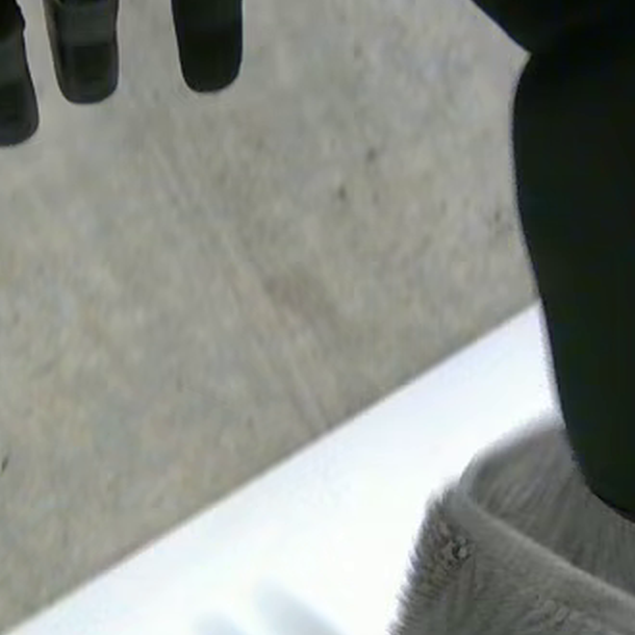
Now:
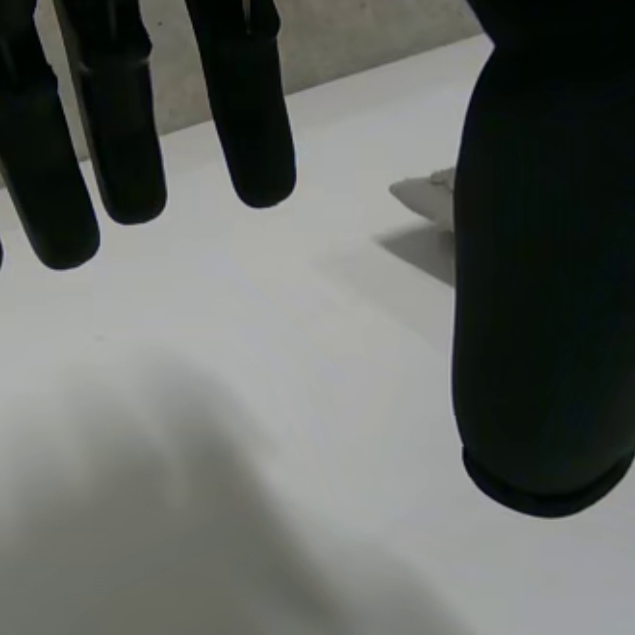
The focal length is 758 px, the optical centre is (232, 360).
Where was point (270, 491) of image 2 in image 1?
out of view
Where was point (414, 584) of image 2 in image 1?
out of view
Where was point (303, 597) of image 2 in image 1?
out of view
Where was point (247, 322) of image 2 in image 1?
out of view
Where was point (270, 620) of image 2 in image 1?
out of view
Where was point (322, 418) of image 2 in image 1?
out of view
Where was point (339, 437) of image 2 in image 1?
out of view
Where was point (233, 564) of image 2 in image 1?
out of view
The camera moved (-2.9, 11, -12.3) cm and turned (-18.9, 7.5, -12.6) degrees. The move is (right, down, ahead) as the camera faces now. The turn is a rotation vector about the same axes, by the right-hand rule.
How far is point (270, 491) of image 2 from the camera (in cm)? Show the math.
Same point in image 1: out of view, so can't triangulate
Depth by eye ≈ 26.4 cm
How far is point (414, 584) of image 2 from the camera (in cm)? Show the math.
Same point in image 1: out of view, so can't triangulate
Depth by eye ≈ 22.0 cm
